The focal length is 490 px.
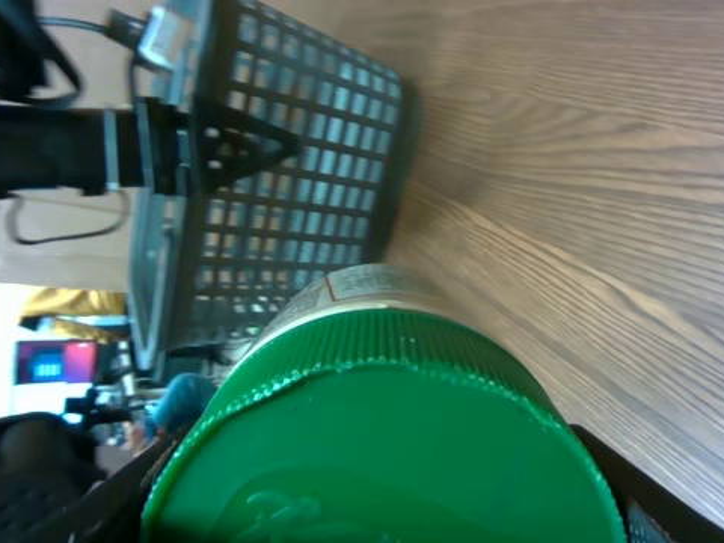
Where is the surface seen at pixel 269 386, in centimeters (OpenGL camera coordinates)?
(-1.2, -1.5, -6.5)

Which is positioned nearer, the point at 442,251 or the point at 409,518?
the point at 409,518

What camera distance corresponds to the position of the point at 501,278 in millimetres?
479

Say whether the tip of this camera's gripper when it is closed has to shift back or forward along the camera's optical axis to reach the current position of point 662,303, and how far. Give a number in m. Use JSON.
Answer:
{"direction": "forward", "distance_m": 0.247}

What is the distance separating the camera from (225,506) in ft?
0.217

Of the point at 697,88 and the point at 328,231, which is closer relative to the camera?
the point at 697,88

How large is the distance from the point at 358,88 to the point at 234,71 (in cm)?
14.2

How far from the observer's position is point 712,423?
0.309m

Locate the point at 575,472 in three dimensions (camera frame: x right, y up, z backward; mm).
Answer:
(28, -27, -63)

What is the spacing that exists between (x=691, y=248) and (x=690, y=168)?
0.189ft

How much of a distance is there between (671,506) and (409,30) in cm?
68.7

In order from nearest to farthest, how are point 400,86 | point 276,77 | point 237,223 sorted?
1. point 276,77
2. point 237,223
3. point 400,86

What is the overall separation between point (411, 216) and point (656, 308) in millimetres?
324

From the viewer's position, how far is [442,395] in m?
0.063

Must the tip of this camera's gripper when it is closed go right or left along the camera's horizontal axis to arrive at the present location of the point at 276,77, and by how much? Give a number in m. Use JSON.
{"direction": "left", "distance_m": 0.090}

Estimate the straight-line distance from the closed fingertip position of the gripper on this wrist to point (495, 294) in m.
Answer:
0.409

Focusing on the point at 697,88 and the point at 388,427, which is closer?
the point at 388,427

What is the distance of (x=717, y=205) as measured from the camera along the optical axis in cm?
31.6

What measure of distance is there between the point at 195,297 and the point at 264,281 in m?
0.080

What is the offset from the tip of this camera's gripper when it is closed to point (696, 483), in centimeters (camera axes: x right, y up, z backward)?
(22.0, -10.9, -22.1)

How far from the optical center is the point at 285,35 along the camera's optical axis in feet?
1.600

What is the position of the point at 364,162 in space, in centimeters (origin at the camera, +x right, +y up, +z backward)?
(0.4, 13.1, -58.8)

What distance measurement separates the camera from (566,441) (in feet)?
0.207

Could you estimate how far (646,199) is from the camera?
358 millimetres

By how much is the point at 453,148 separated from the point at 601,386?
0.997 ft

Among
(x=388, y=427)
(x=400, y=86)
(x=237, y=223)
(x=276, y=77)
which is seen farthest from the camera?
(x=400, y=86)

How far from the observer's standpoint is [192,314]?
545 mm
